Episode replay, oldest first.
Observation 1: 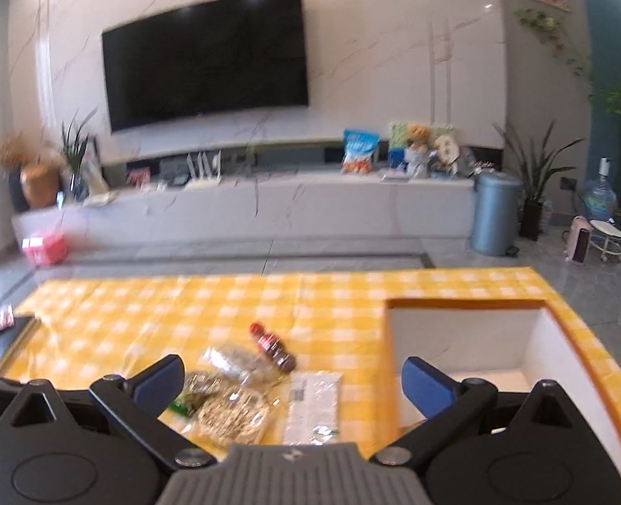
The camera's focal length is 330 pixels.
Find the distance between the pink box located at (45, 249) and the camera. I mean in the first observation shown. 1.64 meters
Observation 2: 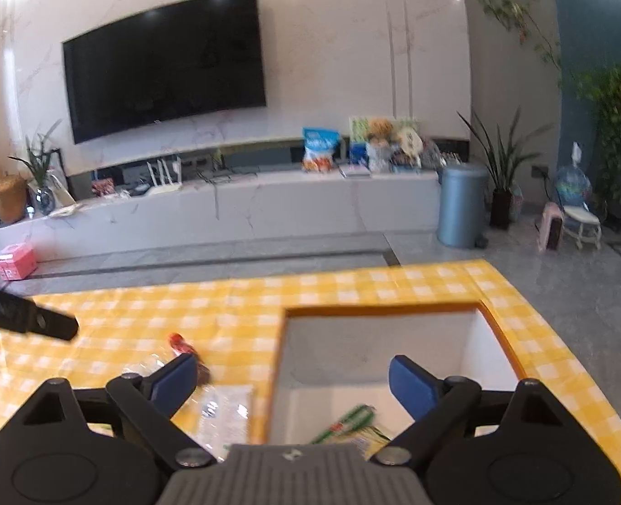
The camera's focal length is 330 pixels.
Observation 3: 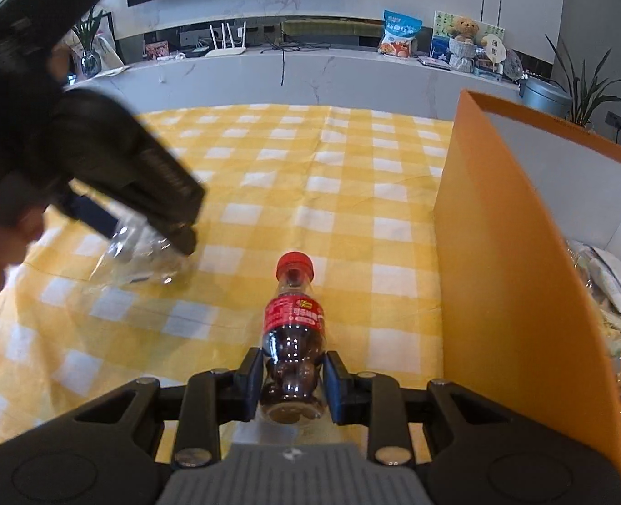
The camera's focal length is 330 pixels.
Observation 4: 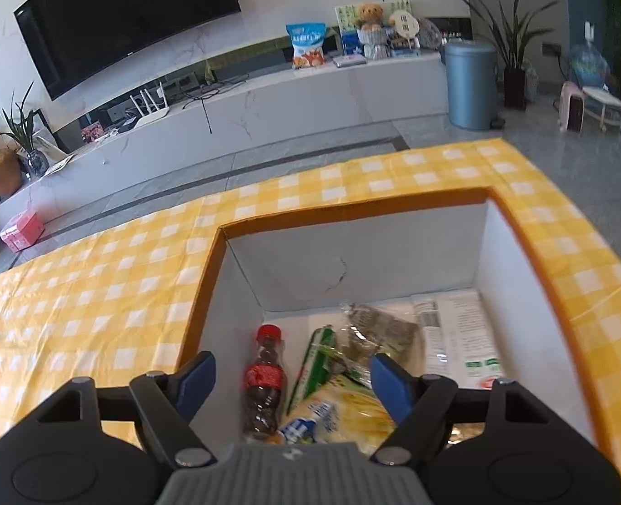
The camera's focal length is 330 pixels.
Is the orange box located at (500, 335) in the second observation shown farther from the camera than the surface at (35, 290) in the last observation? no
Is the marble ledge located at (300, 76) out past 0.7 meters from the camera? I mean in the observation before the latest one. yes
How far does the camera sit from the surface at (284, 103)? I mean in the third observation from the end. 1.71 meters
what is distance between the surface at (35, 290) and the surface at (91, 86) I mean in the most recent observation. 1.65 meters
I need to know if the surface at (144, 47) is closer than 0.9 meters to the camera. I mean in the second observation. no
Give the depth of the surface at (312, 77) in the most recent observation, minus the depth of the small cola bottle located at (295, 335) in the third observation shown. 1.27 meters
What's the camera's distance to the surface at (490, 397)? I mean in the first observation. 0.08 meters
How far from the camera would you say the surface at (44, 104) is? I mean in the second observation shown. 1.55 meters
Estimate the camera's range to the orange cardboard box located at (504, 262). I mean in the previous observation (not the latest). 0.12 meters
